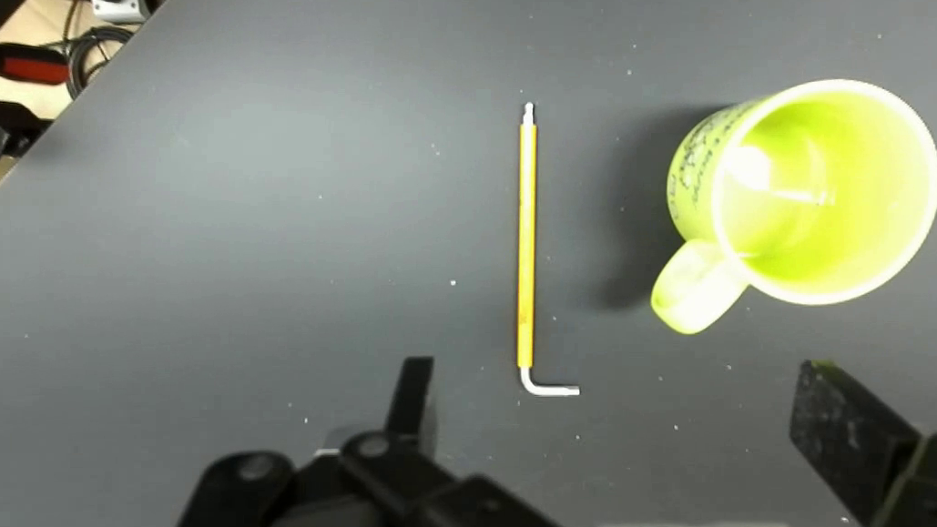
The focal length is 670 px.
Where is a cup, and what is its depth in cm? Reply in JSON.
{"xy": [804, 171], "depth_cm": 34.2}
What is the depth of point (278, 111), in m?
0.357
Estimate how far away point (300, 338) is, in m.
0.383
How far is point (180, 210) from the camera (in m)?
0.371
